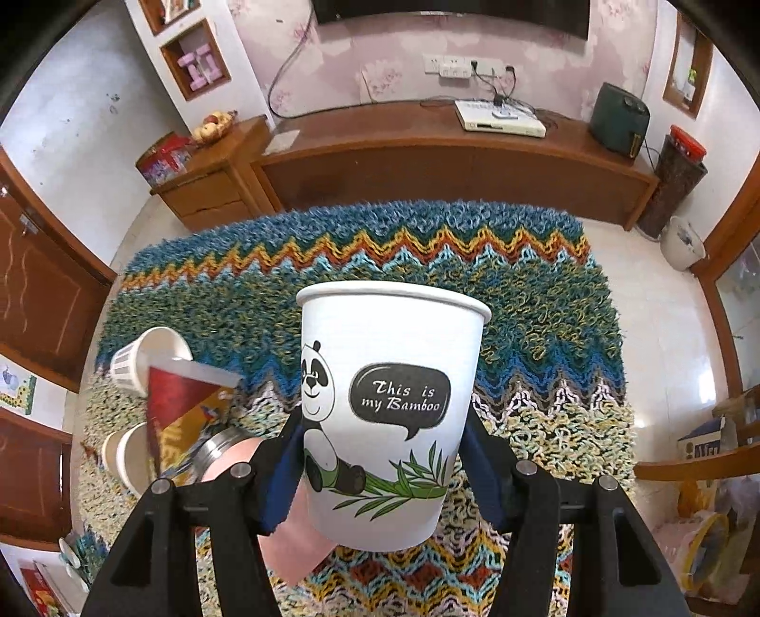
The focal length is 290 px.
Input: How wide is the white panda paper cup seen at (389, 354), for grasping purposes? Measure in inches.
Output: 2.0
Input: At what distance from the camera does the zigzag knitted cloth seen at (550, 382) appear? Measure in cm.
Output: 19.8
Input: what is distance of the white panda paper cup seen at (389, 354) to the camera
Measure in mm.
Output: 75
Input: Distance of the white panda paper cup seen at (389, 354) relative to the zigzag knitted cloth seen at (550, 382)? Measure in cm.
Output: 17.9
